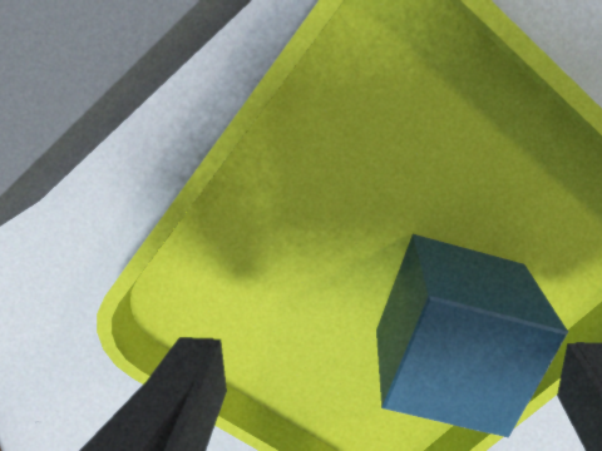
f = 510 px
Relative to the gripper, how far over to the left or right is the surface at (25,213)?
Left by 4.8 inches
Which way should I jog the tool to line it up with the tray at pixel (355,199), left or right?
Left
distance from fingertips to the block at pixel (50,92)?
Around 4.0 inches
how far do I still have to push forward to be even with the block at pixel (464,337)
Around 0.2 inches
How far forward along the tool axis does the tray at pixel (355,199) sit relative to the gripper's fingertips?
Around 1.8 inches
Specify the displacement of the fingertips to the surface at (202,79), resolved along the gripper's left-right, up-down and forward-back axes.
Left by 2.2 inches, up by 2.7 inches and forward by 1.8 inches
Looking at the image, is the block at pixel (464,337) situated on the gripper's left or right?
Right
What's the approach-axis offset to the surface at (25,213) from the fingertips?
Around 1.9 inches
